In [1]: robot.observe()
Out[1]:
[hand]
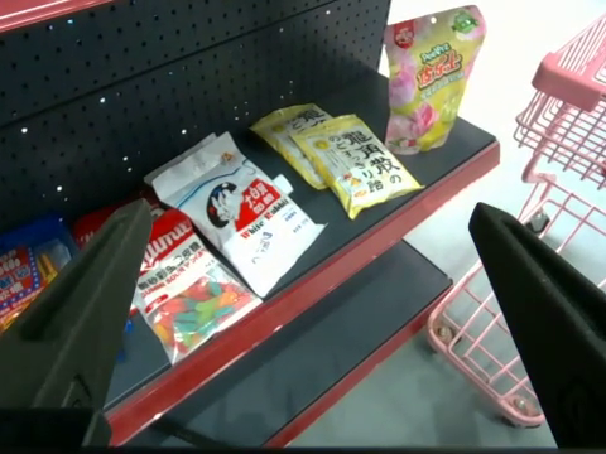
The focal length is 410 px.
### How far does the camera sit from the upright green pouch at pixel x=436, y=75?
618mm

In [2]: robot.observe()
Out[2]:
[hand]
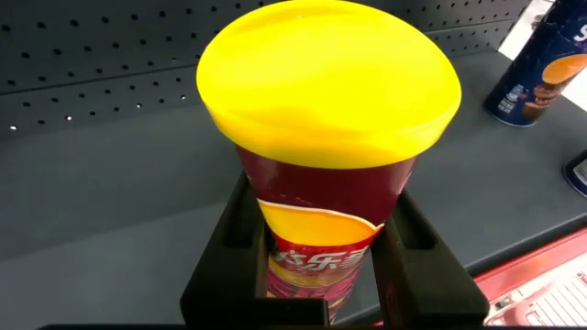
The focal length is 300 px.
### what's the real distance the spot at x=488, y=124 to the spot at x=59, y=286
479mm

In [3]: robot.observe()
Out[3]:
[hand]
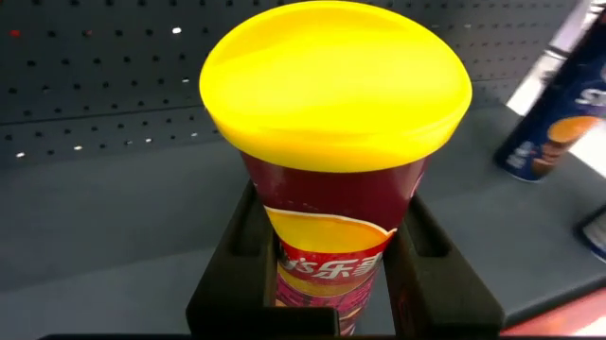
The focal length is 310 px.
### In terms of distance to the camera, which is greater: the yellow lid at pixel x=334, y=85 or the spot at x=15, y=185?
The spot at x=15, y=185

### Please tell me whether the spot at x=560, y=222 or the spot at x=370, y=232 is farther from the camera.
The spot at x=560, y=222

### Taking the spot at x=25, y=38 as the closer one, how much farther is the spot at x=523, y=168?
132mm

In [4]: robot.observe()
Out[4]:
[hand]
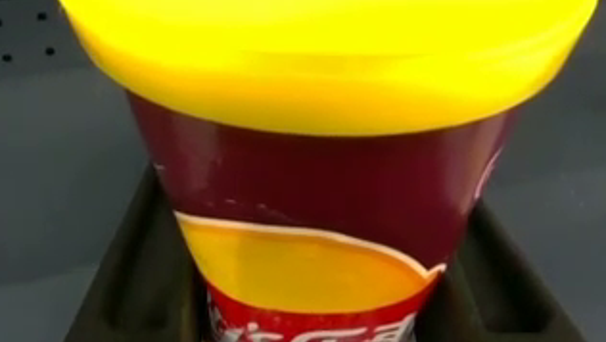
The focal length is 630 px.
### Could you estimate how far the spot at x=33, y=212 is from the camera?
280mm

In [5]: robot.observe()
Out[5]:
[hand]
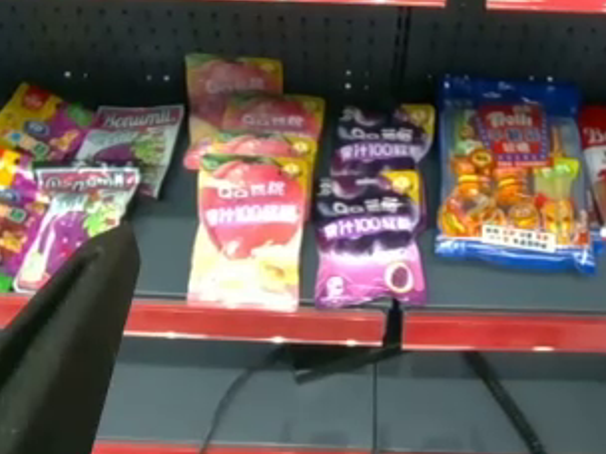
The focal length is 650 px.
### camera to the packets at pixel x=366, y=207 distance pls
684mm

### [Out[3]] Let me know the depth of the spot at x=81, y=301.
225mm

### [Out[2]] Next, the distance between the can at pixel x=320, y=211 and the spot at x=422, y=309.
29mm

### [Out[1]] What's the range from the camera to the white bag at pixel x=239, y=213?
536mm

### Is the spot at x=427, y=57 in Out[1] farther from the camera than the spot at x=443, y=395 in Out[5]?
No

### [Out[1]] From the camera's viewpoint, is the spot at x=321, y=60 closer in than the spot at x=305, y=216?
No

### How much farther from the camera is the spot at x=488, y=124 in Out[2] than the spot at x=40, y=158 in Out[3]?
62mm

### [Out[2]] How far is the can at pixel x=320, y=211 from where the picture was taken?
68mm

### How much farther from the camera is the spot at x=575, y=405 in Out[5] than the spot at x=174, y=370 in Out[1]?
512mm

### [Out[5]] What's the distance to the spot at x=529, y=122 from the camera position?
713mm

